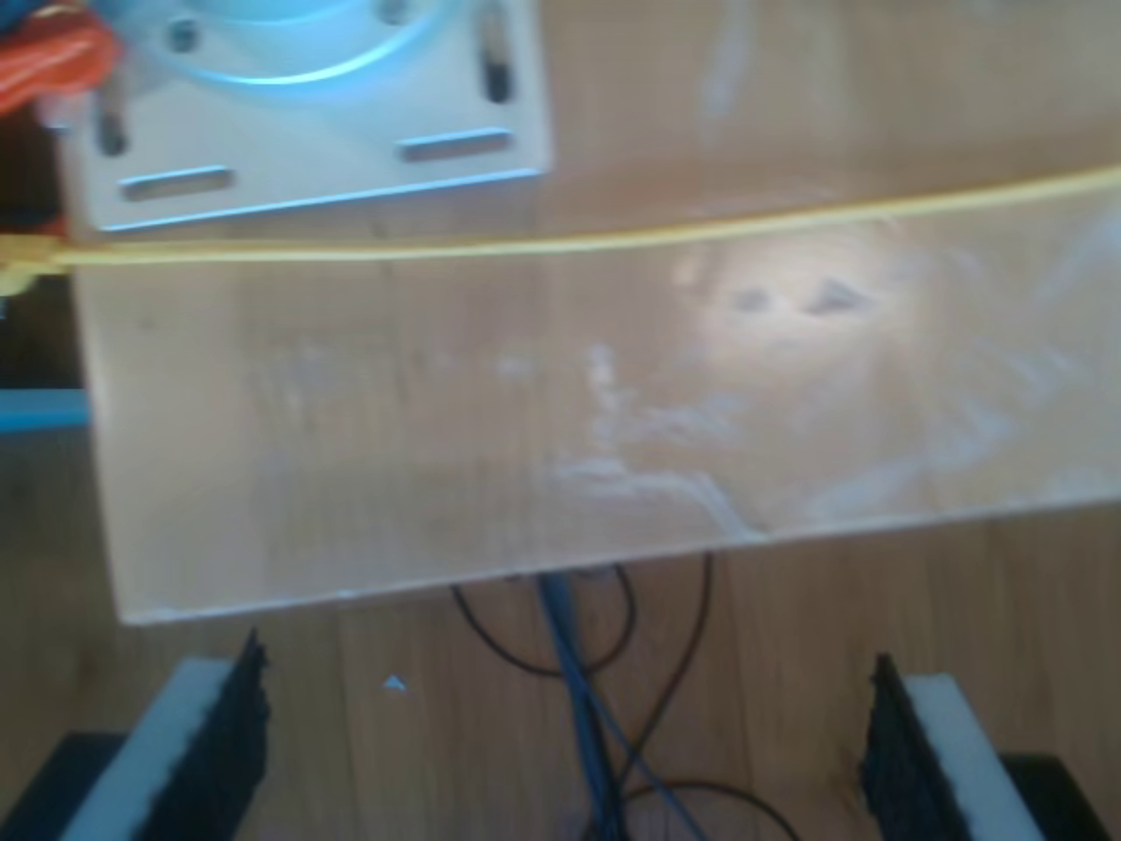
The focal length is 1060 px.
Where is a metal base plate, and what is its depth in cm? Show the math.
Position in the image: (314, 148)
Edge pixels: (45, 121), (546, 88)
Size in pixels = √((546 - 45)² + (121 - 88)²) = 502 px
True size ≈ 13.2 cm
Depth = focal length · true size / size in pixels = 1060 · 13.2 / 502 = 27.9 cm
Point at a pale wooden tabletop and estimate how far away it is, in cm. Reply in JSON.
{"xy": [580, 421], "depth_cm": 29.9}
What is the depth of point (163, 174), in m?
0.289
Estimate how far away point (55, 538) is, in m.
1.044
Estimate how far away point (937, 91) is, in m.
0.293
